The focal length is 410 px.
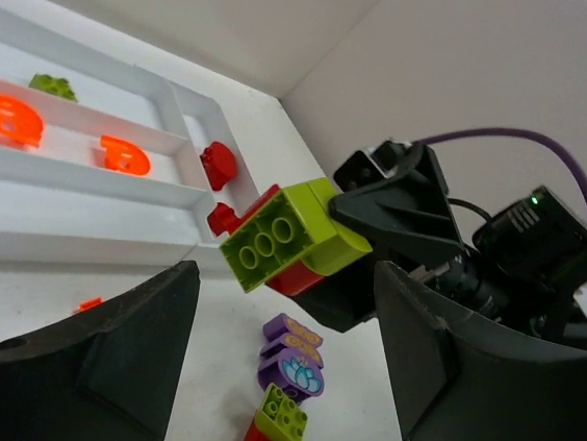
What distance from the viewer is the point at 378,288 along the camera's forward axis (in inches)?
5.66

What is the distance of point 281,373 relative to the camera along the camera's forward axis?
0.380 metres

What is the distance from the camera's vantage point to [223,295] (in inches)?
17.02

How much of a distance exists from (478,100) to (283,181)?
15.40 inches

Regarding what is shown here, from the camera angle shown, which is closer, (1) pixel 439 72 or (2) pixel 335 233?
(2) pixel 335 233

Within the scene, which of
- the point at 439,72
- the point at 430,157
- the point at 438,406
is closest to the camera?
the point at 438,406

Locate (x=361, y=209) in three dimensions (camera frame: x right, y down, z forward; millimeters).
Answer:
(36, -6, 215)

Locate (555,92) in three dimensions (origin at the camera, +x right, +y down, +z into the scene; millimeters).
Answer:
(443, -217, 670)

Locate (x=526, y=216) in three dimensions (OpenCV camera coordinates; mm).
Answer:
(162, -3, 277)

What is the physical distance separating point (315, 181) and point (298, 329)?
0.862 ft

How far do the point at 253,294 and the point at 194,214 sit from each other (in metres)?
0.114

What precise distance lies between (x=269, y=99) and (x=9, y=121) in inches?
23.70

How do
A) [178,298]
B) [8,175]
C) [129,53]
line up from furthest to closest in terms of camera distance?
1. [129,53]
2. [8,175]
3. [178,298]

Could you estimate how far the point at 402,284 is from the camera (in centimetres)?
11.5

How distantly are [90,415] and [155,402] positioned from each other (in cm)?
3.4

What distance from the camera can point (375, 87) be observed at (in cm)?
85.2

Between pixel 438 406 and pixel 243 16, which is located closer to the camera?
pixel 438 406

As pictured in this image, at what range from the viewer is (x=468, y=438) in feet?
0.225

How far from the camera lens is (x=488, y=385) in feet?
0.193

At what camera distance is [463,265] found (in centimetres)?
29.2

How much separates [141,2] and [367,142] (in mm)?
486

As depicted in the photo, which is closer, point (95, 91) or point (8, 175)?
point (8, 175)

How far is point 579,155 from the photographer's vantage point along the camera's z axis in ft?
2.131
